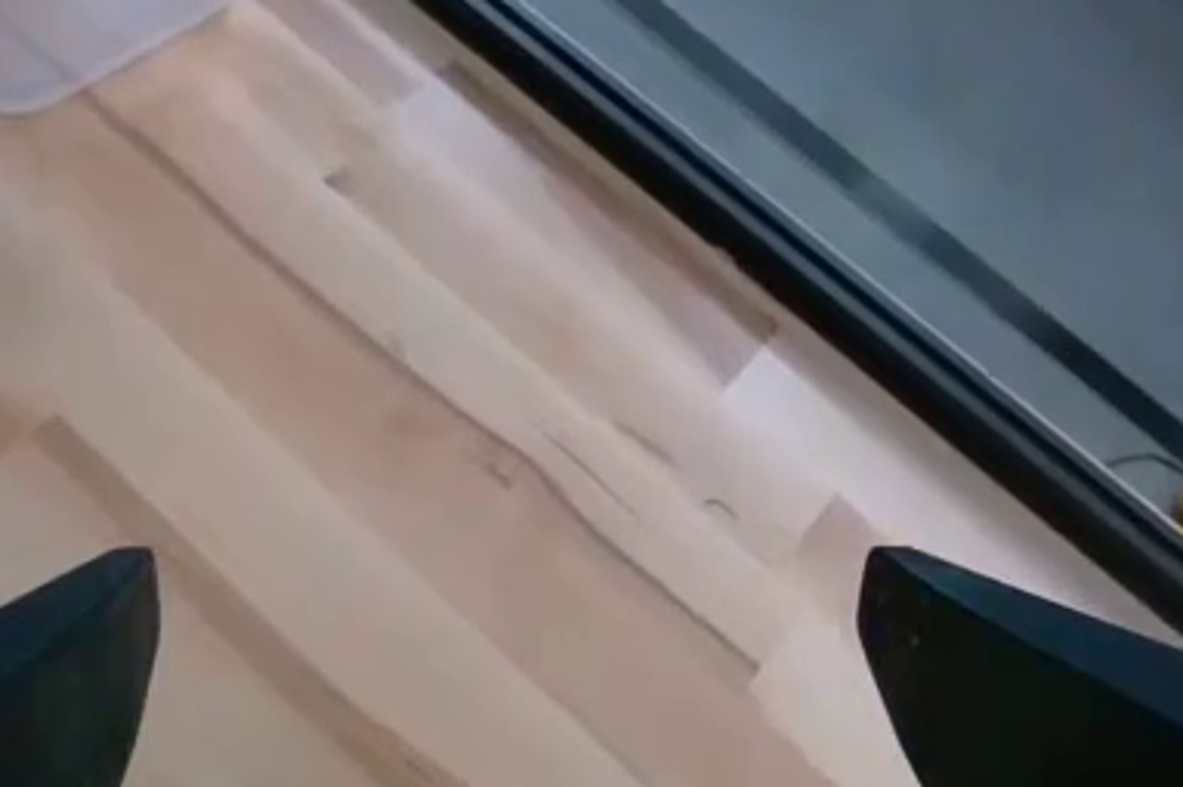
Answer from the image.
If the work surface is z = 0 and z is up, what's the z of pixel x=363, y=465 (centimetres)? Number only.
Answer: 0.0
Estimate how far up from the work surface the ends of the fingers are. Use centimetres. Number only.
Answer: 20.1
